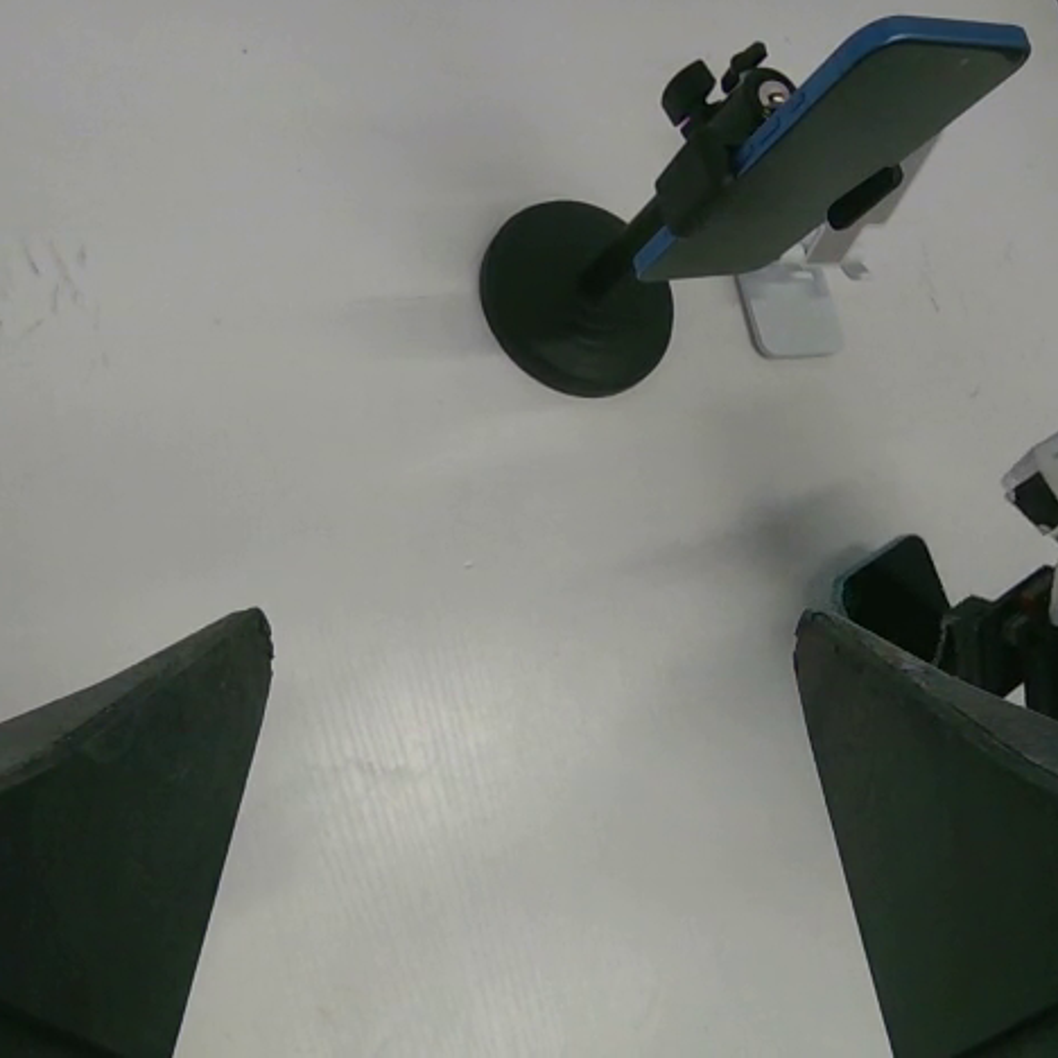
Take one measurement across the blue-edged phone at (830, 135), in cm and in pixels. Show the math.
Real span ≈ 14.2 cm
Endpoints: (652, 279), (971, 23)
Apparent span = sqrt((971 - 652)^2 + (279 - 23)^2) = 409 px
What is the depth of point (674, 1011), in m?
0.416
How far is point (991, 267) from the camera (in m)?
0.643
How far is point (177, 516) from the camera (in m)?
0.383
